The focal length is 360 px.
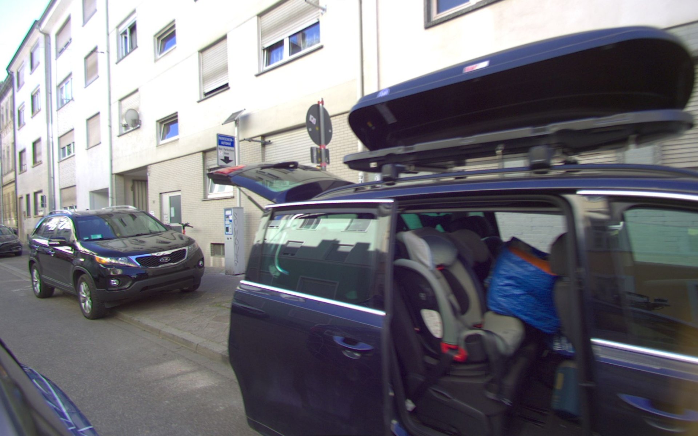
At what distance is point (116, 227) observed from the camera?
27.7ft

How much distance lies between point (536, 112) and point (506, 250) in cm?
91

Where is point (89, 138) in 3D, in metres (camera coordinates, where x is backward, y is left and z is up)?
(-17.10, 11.99, 3.58)

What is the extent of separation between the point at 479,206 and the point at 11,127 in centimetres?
4009

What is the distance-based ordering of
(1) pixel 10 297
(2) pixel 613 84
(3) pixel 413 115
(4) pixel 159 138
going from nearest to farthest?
(2) pixel 613 84, (3) pixel 413 115, (1) pixel 10 297, (4) pixel 159 138

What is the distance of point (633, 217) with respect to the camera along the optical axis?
1.27 metres

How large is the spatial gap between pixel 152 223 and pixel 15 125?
29108 millimetres

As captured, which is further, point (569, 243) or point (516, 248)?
point (516, 248)

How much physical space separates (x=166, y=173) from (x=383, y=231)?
1171 cm

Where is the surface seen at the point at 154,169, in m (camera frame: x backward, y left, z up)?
(-12.39, 6.46, 1.57)

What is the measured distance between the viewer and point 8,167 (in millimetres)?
31288

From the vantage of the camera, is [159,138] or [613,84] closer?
[613,84]

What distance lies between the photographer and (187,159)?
10915mm

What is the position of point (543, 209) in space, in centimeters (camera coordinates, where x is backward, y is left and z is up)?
(-154, -85, 3)

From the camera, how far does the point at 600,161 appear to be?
144 cm

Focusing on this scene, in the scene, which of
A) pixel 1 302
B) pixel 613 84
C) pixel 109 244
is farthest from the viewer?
pixel 1 302

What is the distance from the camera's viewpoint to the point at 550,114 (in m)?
2.30

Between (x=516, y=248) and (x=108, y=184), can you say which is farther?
(x=108, y=184)

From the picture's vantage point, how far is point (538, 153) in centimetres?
155

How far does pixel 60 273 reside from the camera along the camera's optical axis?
6.25 metres

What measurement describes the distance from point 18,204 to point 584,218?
117ft

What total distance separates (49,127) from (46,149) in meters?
1.26

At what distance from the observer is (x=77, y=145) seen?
58.8ft
